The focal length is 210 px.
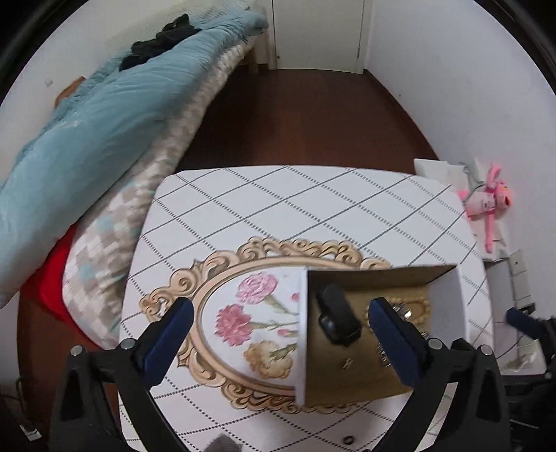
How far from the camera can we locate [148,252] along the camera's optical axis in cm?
27.0

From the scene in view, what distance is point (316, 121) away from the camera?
1110 millimetres

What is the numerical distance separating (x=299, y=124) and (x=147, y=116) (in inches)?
37.68

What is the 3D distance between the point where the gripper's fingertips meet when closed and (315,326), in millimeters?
117

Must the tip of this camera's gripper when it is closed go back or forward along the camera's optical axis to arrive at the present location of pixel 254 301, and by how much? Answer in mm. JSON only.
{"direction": "forward", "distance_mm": 107}

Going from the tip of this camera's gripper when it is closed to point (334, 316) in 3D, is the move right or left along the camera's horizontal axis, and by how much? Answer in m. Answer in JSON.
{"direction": "right", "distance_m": 0.049}

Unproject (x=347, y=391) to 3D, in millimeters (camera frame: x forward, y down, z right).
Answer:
(159, 150, 66)

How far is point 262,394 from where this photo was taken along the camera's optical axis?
18.6 cm

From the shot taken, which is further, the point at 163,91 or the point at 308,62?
the point at 308,62

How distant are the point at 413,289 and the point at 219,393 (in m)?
0.264

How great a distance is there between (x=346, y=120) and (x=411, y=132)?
447 mm

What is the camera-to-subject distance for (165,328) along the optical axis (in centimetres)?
7.7

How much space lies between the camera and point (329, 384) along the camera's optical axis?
187 mm

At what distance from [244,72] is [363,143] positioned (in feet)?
4.727

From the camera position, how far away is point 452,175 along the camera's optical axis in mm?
619

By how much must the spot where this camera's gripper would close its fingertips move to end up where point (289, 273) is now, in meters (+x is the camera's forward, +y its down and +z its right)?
(0.122, 0.009, 0.012)

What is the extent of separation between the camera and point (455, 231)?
266mm

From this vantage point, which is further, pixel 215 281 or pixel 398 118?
pixel 398 118

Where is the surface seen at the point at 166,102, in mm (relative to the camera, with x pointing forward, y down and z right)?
(341, -285, -240)

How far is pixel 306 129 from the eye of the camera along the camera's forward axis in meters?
1.076

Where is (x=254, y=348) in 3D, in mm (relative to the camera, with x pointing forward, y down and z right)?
(212, 124, -27)

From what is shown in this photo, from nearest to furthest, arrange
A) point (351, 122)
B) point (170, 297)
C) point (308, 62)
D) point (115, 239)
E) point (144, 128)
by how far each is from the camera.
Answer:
point (170, 297) < point (115, 239) < point (144, 128) < point (351, 122) < point (308, 62)

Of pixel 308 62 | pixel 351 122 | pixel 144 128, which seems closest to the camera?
pixel 144 128

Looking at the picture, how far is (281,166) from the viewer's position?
33.2 cm

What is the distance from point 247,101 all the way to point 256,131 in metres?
0.416

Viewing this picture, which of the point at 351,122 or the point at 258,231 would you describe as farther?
the point at 351,122

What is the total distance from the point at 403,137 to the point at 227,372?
4.677ft
